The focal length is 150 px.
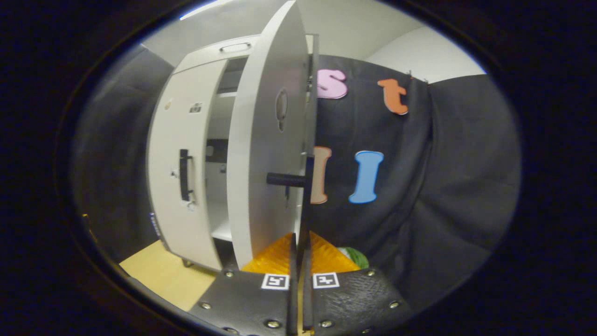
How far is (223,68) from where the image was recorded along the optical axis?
0.299m

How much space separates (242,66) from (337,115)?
505 mm

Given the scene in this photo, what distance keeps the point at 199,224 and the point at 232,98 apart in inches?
16.11

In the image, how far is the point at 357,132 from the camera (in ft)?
2.226

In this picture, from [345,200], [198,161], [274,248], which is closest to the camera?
[274,248]

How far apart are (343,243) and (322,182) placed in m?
0.472

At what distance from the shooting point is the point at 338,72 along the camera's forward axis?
64.3cm

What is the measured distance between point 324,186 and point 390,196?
388 millimetres

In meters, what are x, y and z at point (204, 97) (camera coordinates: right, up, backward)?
(-0.260, 0.230, -0.300)

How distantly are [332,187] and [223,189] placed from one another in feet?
1.746

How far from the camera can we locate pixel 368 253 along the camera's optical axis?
0.813 metres

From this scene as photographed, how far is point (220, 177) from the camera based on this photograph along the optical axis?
0.630 m

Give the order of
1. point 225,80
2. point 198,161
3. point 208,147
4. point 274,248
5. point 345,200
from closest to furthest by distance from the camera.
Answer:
point 274,248 < point 198,161 < point 225,80 < point 208,147 < point 345,200

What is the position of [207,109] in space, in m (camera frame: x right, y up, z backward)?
(-0.242, 0.186, -0.308)

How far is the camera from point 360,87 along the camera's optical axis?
2.121 feet

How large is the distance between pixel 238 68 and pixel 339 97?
51.1 cm

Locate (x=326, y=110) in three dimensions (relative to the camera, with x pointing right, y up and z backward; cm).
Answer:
(13.1, 34.2, -67.1)

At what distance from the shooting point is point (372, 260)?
2.767 ft

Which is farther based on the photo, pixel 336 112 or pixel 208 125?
pixel 336 112

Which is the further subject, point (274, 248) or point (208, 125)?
point (208, 125)

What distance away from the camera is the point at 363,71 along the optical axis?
63.5 centimetres

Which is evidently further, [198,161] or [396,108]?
[396,108]

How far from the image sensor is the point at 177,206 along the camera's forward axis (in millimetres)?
304
